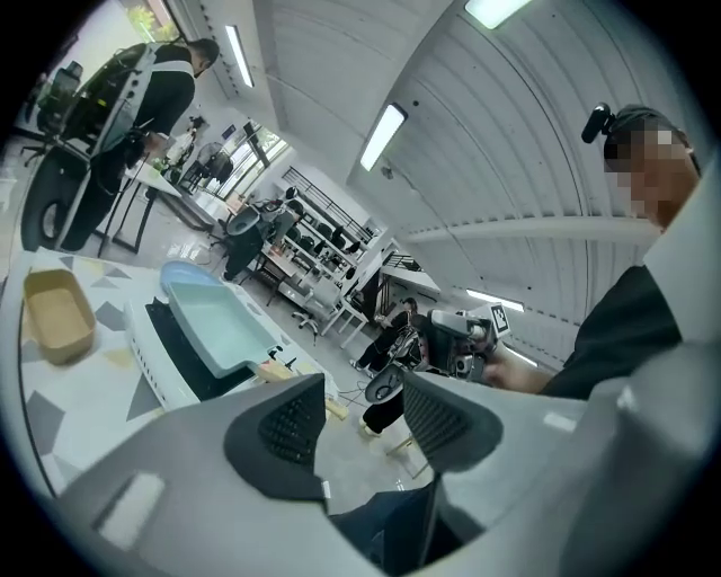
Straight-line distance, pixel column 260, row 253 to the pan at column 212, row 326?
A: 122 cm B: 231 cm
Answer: B: 231 cm
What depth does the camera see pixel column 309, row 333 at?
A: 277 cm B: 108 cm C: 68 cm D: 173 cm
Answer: A: 277 cm
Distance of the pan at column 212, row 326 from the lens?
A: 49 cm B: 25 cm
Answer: B: 25 cm
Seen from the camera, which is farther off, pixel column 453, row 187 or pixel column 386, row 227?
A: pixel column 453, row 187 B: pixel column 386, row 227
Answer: B: pixel column 386, row 227
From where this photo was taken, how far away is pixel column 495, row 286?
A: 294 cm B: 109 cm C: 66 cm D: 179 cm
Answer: A: 294 cm
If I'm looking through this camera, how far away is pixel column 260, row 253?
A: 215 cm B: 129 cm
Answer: A: 215 cm
